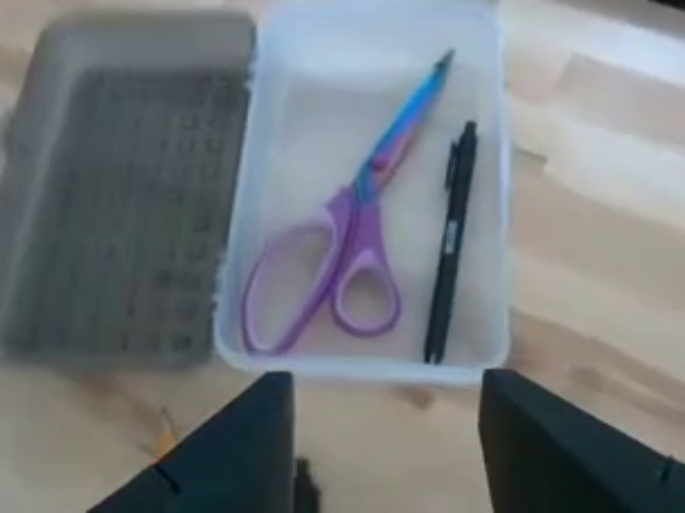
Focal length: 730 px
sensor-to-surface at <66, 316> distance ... 0.385 m
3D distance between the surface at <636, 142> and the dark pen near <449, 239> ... 0.120 m
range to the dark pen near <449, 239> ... 0.372 m
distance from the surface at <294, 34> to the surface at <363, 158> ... 0.103 m
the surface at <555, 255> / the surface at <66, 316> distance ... 0.256 m
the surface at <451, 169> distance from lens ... 0.394 m
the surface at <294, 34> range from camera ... 0.454 m
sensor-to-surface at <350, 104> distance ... 0.427 m
